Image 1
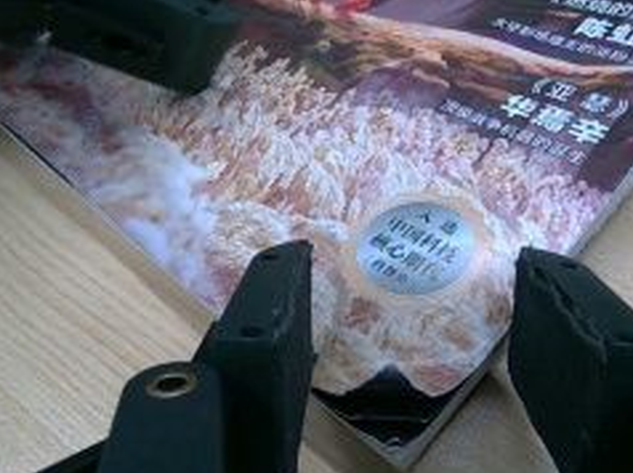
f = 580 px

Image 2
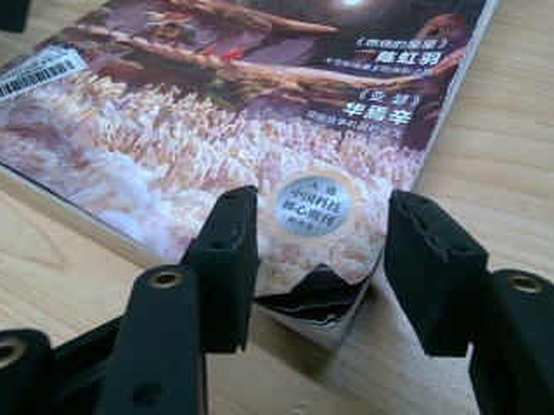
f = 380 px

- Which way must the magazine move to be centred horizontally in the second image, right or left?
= right
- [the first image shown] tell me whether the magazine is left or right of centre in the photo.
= right
